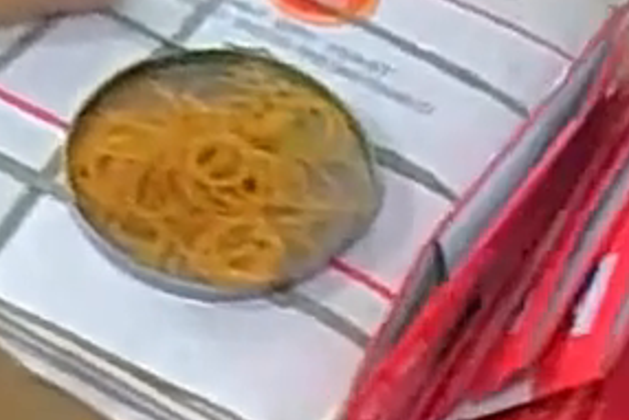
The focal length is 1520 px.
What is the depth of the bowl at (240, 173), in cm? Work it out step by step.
Edge pixels: (62, 173), (379, 175)
True size ≈ 17.7 cm
Size in the image = sqrt((379 - 62)^2 + (175 - 173)^2) = 317 px
Depth = focal length * true size / size in the image = 1520 * 17.7 / 317 = 84.9 cm
